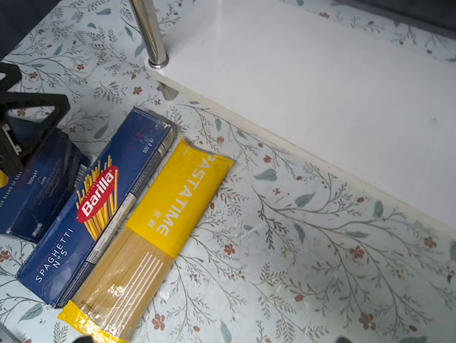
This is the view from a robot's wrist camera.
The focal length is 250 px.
object width the blue Barilla spaghetti box seen at (60, 263): 8 cm
distance between the spaghetti bag seen at (105, 310) and the blue Barilla spaghetti box seen at (60, 263): 8 cm
